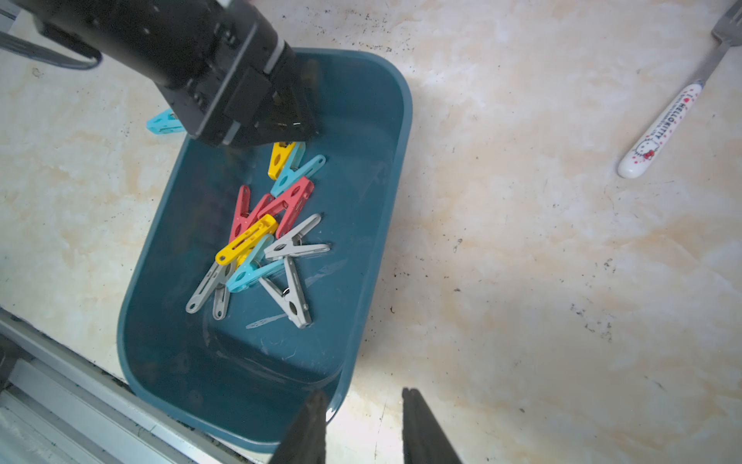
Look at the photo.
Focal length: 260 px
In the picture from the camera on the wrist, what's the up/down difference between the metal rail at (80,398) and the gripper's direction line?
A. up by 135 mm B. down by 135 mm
B.
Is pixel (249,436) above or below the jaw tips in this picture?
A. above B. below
B.
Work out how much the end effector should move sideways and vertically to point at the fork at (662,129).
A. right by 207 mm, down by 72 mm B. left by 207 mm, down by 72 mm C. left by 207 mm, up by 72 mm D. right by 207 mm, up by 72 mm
D.
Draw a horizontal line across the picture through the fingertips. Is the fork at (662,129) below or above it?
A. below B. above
B.
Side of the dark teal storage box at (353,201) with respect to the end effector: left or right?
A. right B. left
B.
